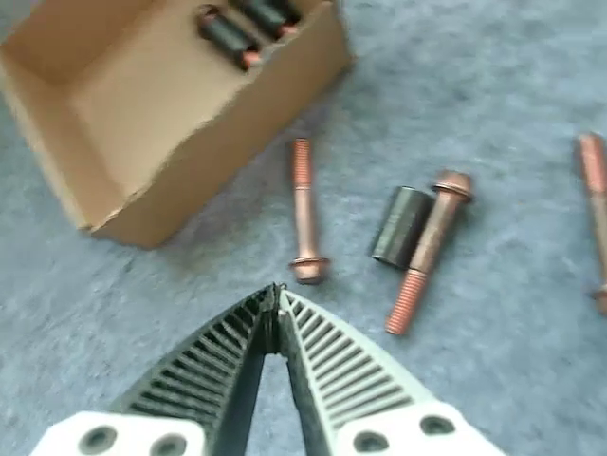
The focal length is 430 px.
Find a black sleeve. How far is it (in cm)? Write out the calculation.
Location: (401, 226)
Endpoints: (386, 263), (417, 190)
Apparent size = √((417 − 386)² + (263 − 190)²) = 79 px
True size ≈ 3.4 cm
Distance = focal length × true size ÷ apparent size = 430 × 3.4 ÷ 79 = 18.5 cm
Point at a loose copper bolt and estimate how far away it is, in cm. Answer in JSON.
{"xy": [303, 207], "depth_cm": 20.4}
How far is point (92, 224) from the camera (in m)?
0.197
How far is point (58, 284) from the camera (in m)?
0.259
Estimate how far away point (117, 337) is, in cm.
23.6
